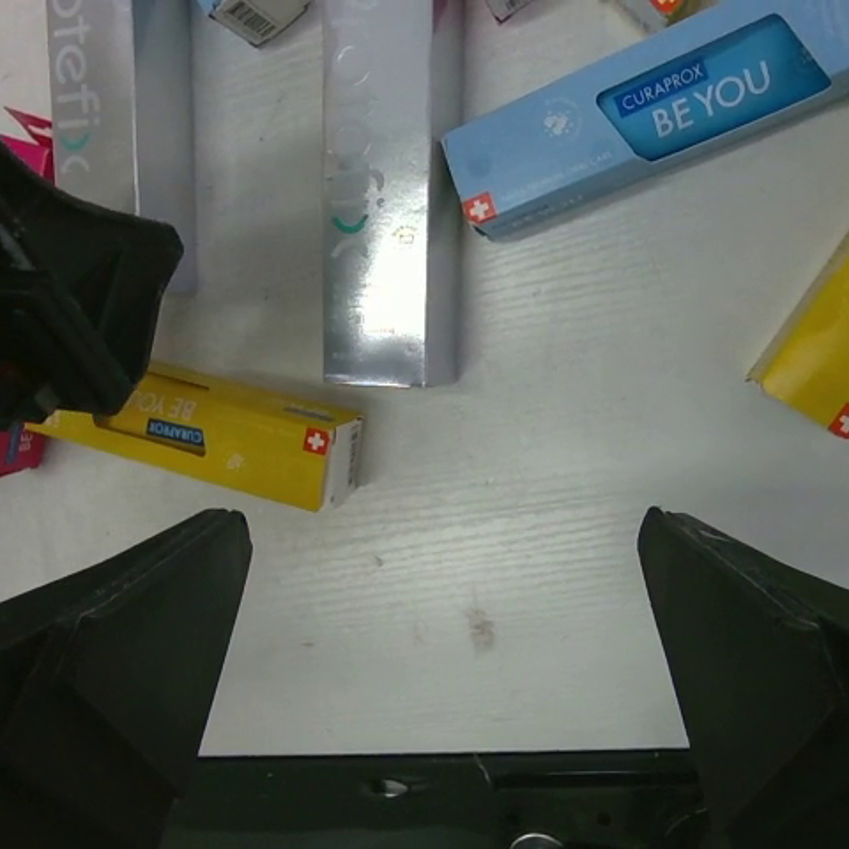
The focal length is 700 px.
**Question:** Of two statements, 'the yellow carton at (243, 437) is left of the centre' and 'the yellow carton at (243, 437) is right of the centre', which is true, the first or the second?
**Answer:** the first

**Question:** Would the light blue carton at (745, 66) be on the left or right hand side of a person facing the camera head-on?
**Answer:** left

